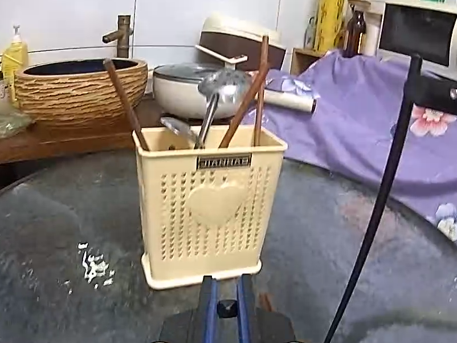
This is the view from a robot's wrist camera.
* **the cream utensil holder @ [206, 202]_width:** 136 mm.
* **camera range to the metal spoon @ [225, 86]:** 366 mm.
